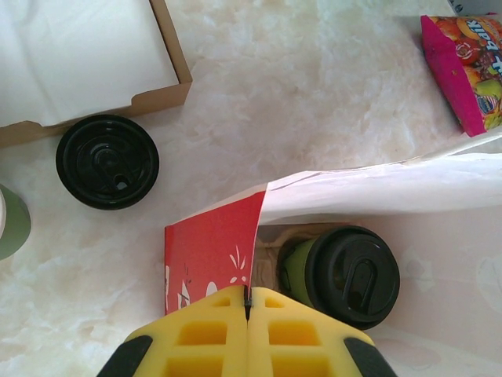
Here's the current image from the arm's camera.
If you pan a magnifier upward starting at the photo's bottom edge, which of the green cup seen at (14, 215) or the black lid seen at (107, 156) does it pass over first?
the green cup
If a vertical line swept across the image from left to right, which would it hit last: the green cup or the black lid?
the black lid
Suppose a light puff of air blows the green cup slightly toward the camera's left. Do the green cup and the black lid end up closer together or further apart?
further apart
With the camera turning leftward, would whatever is at the centre of the current view leave the shot later or earlier than the cardboard box seen at (152, 101)?
earlier
With scissors working down from the picture's top, which of the black lid or the green cup do they reach first?
the black lid
